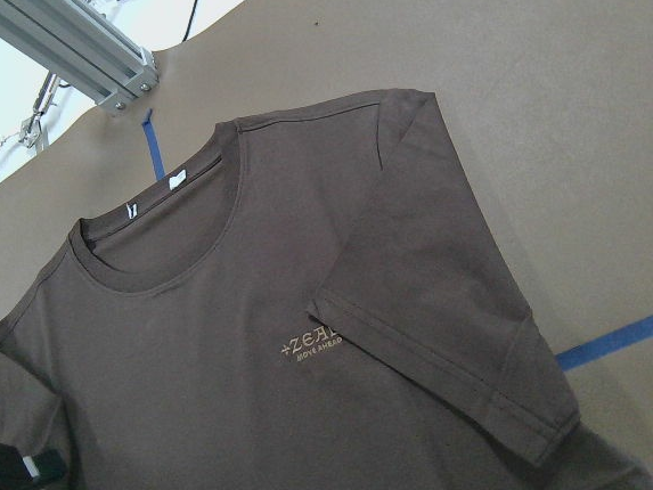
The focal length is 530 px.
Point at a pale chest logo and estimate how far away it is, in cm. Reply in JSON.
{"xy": [319, 339], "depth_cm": 36.4}
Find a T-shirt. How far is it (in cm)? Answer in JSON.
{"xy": [292, 337], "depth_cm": 37.4}
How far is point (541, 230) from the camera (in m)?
0.320
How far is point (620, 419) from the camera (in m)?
0.275
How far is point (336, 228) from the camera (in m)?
0.384
